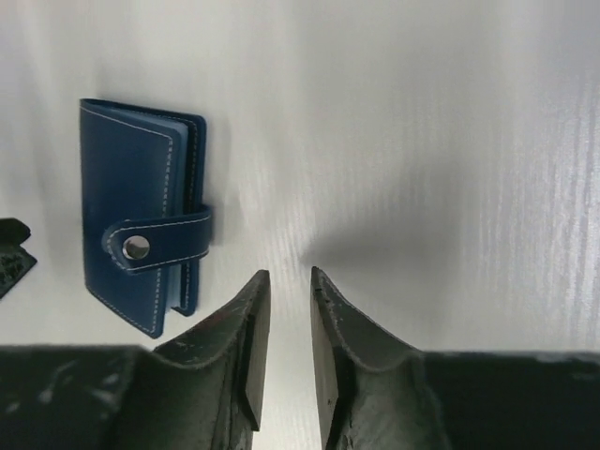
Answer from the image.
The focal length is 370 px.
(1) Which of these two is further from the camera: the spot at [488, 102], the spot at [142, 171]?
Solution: It would be the spot at [142, 171].
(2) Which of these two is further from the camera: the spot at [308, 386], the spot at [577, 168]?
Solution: It would be the spot at [308, 386].
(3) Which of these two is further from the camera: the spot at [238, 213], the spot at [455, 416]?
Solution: It would be the spot at [238, 213].
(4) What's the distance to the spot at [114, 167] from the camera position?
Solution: I'd say 0.173 m.
